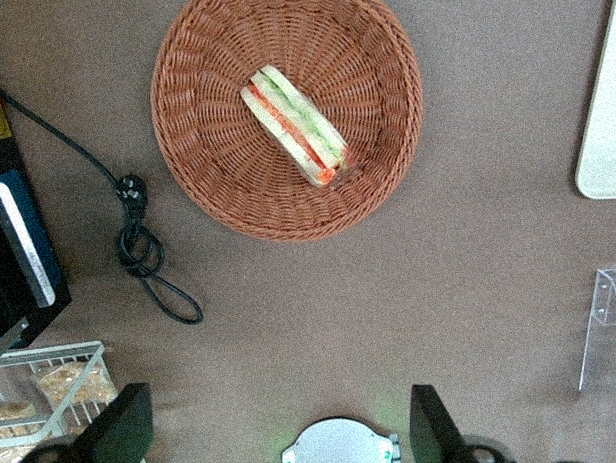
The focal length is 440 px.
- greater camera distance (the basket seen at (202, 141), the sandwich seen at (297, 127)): The basket.
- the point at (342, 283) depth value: 62.2 cm.
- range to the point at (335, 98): 51.4 cm.
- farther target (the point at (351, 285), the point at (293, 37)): The point at (351, 285).
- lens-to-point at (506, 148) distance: 55.0 cm.
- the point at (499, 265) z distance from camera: 61.0 cm.
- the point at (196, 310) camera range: 62.8 cm.
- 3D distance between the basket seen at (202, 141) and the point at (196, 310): 24.0 cm.
